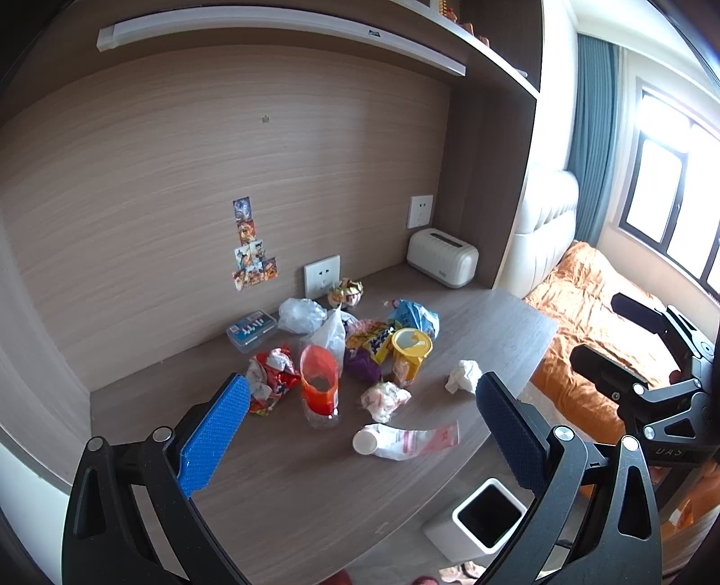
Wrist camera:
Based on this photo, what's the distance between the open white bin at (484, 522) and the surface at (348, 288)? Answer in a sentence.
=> In the real scene, the open white bin at (484, 522) and the surface at (348, 288) are separated by 861 millimeters, point to point.
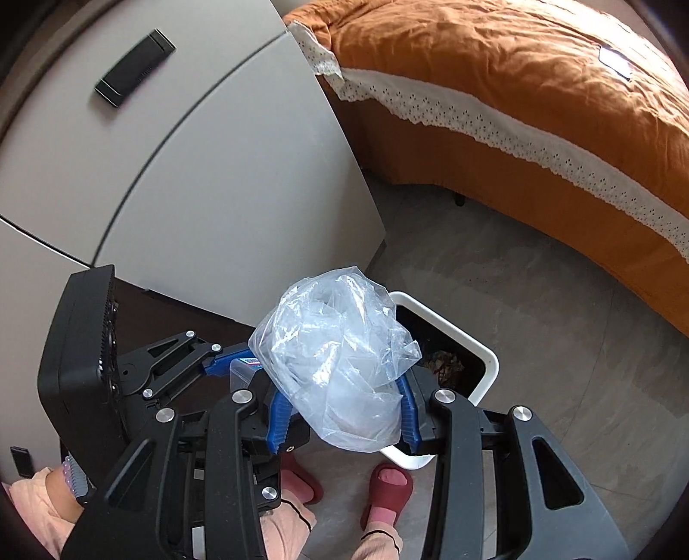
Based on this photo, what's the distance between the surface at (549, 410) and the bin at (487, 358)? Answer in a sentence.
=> In the real scene, the surface at (549, 410) and the bin at (487, 358) are separated by 407 millimeters, point to point.
